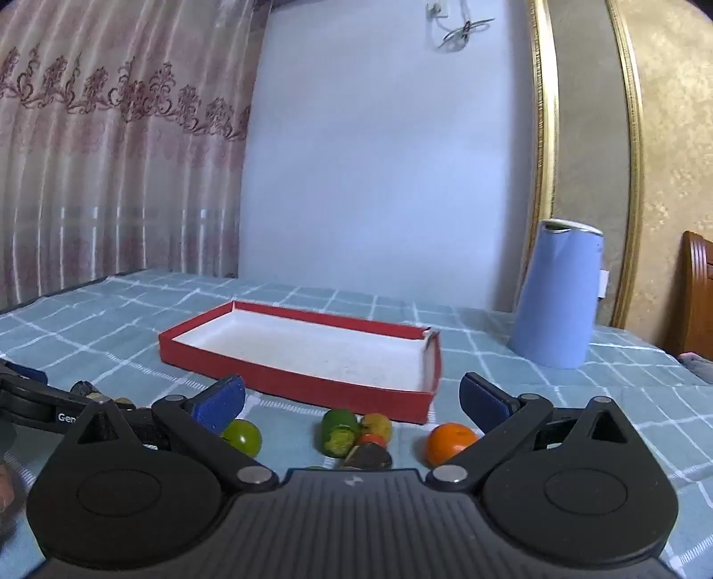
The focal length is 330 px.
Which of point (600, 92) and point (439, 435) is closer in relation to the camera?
point (439, 435)

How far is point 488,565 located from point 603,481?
0.03 meters

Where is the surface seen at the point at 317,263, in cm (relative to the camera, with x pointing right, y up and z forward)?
(-13.9, 13.2, 132.3)

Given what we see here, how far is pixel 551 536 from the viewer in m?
0.04

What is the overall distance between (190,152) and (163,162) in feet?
0.70

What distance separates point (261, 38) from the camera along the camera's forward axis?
4.021ft

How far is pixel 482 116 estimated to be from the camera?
99.1cm

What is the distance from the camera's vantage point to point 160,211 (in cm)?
104.9

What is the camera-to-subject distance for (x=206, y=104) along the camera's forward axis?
115.0 cm

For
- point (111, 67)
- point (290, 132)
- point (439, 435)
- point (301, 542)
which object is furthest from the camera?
point (290, 132)

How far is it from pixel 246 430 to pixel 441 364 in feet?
0.72

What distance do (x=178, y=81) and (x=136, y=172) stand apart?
380mm

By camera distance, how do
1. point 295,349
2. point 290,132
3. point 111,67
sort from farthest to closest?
point 290,132 > point 111,67 > point 295,349

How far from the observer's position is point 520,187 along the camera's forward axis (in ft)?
3.25

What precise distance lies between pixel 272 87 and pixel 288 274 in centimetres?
86.5

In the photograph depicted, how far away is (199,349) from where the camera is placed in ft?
1.06

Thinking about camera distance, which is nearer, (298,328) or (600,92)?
(298,328)

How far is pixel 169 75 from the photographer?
0.87 metres

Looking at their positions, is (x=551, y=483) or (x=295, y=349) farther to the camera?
(x=295, y=349)

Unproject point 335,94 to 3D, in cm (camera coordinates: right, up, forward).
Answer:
(-6.7, 81.7, 117.3)

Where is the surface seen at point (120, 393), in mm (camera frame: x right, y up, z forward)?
(-234, -98, 268)

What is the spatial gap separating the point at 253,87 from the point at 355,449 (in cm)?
159.4

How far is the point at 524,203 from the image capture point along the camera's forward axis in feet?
3.26
